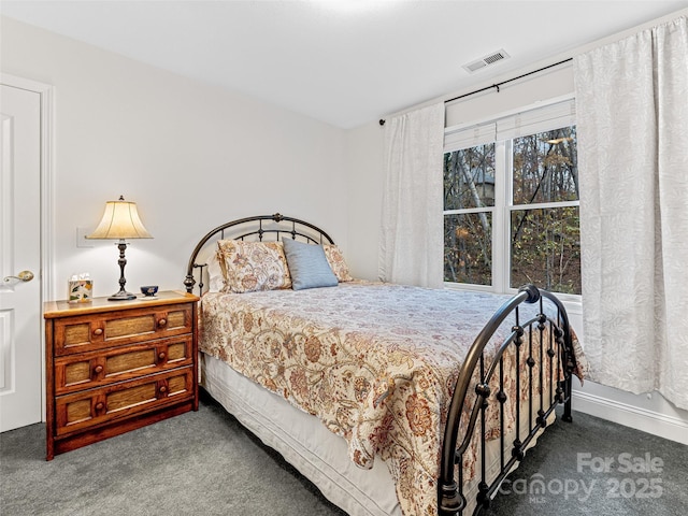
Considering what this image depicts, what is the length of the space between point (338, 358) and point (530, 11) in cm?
225

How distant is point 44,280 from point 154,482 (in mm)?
1468

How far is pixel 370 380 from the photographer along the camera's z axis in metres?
1.28

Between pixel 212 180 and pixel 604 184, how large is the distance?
2.89 metres

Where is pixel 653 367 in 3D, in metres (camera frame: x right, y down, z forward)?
(1.85, 0.65, 2.07)

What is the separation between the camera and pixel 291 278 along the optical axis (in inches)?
113

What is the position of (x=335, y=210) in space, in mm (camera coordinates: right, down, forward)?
(-92, -545, 3941)

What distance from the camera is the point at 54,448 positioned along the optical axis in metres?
1.82

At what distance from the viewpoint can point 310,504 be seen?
1.51 metres

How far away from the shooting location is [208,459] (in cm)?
183

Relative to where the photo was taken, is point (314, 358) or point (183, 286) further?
point (183, 286)

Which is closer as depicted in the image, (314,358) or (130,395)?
(314,358)

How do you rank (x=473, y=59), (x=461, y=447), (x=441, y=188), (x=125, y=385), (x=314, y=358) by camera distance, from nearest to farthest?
(x=461, y=447), (x=314, y=358), (x=125, y=385), (x=473, y=59), (x=441, y=188)

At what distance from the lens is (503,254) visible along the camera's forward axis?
290cm

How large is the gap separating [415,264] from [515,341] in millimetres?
1891

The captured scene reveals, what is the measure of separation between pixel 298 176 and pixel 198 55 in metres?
1.38

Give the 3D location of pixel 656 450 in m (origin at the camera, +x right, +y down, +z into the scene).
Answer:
(1.73, 1.07, 1.92)

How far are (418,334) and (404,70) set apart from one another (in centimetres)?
220

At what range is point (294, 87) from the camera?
118 inches

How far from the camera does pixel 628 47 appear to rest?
6.93 ft

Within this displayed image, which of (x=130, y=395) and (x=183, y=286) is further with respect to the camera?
(x=183, y=286)

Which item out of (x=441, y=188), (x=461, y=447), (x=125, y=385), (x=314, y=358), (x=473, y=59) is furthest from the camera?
(x=441, y=188)

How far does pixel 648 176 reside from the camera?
202 centimetres
